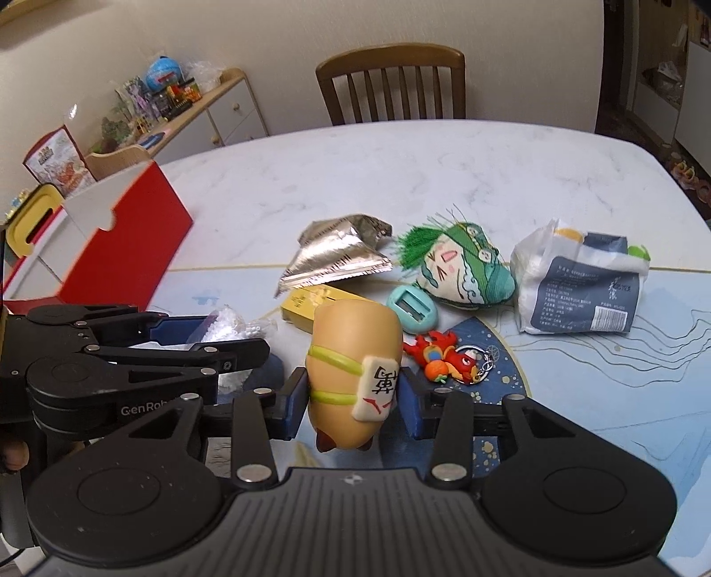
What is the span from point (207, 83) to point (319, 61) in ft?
1.285

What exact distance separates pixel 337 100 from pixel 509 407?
106.5cm

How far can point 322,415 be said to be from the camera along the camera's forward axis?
12.9cm

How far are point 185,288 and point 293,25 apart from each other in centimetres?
100.4

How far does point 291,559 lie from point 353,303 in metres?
0.110

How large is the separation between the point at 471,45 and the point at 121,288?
1132 millimetres

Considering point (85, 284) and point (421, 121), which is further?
point (421, 121)

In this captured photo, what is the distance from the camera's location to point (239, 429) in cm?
7.3

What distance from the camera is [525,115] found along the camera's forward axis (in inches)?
37.11

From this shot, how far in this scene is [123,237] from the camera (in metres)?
0.294

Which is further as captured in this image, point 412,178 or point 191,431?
point 412,178

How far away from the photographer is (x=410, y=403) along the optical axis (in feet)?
0.357

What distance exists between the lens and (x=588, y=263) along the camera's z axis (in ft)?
0.609

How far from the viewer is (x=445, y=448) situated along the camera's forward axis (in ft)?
0.215

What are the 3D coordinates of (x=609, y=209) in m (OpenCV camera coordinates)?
(0.285, -0.096, 0.277)

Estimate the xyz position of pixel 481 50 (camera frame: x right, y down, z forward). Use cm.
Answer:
(42.0, -79.5, 79.7)

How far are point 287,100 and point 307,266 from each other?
1076mm

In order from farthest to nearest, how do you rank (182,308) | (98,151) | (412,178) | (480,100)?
(480,100), (98,151), (412,178), (182,308)

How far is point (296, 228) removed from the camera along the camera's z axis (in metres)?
0.350

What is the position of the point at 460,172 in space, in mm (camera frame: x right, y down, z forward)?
(127, -144, 355)

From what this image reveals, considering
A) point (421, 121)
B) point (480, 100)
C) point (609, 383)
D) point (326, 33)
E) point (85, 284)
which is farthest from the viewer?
point (480, 100)

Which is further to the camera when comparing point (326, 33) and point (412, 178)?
point (326, 33)

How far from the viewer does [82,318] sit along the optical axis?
0.151 m
